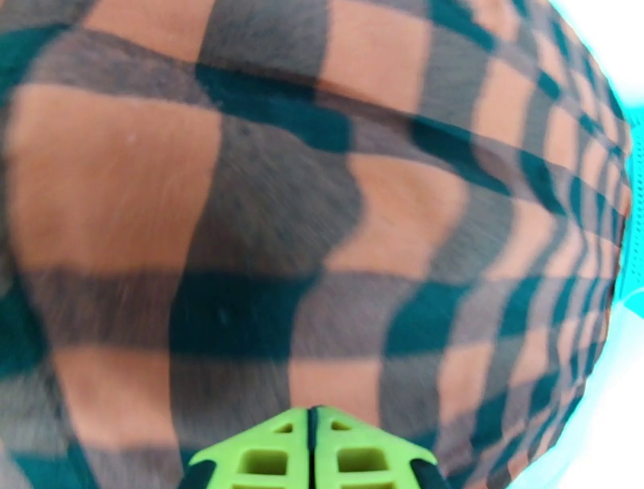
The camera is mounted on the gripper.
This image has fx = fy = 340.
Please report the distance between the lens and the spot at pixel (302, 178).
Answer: Approx. 0.102 metres
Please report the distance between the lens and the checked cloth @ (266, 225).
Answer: Approx. 0.100 metres
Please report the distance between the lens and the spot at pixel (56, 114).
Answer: Approx. 0.065 metres
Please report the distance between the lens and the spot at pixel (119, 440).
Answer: Approx. 0.087 metres
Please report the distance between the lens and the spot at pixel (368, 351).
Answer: Approx. 0.122 metres
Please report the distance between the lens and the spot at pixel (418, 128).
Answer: Approx. 0.118 metres
